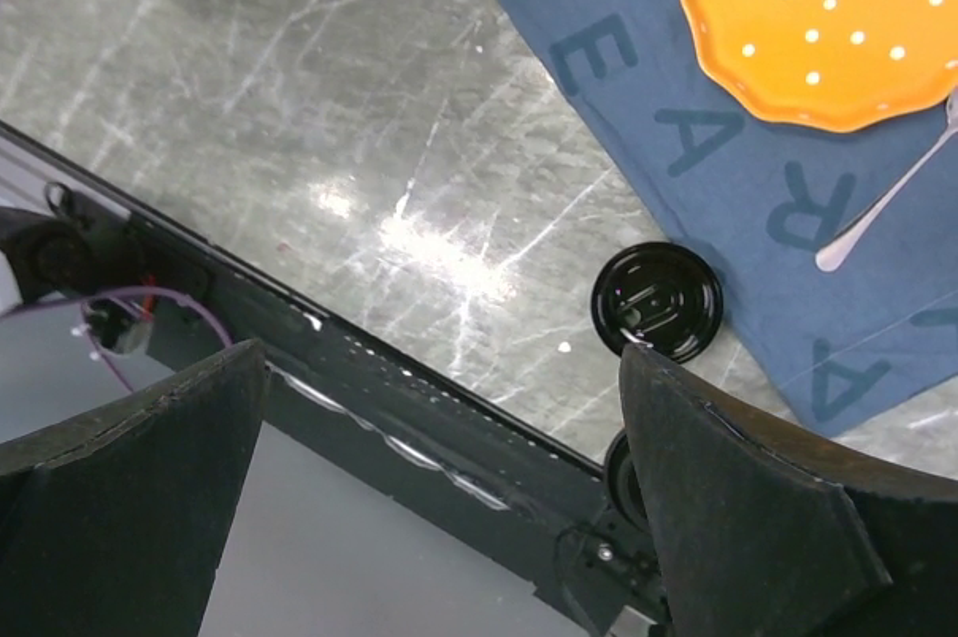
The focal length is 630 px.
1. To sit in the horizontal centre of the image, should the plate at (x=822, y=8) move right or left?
left
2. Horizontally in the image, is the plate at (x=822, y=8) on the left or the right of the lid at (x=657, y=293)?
right
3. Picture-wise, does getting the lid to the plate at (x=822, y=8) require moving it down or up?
up
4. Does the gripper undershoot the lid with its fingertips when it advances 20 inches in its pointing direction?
nope
